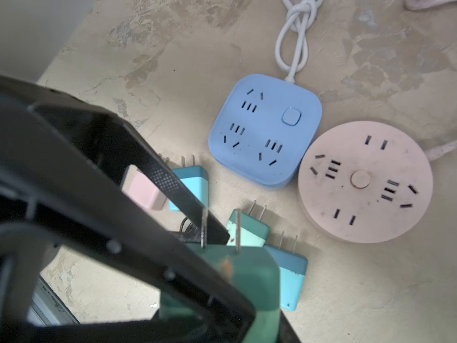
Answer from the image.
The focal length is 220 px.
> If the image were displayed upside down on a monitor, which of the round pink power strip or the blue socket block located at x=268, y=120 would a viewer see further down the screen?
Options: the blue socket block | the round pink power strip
the blue socket block
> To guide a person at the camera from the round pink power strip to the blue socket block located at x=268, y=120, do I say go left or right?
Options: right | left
left
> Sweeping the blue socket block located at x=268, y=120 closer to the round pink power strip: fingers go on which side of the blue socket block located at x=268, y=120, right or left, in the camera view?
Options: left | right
left
